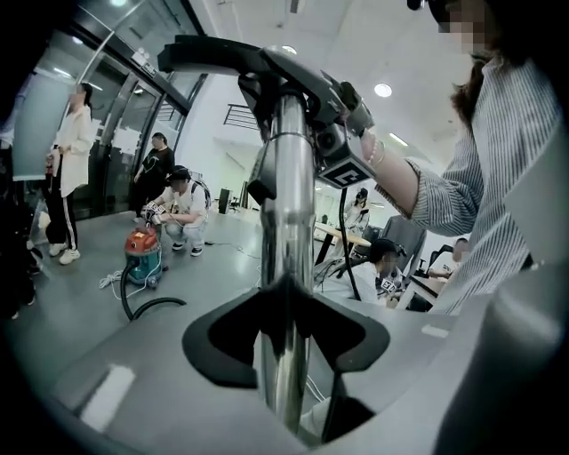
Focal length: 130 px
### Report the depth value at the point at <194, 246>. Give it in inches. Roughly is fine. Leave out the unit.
58

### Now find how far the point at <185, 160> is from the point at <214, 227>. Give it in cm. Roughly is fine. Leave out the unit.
196

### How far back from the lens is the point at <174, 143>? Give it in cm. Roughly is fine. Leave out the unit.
243

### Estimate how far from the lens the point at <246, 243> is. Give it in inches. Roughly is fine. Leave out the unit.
94

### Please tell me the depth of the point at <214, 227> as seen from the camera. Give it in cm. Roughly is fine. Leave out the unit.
272

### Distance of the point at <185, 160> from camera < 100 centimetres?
No

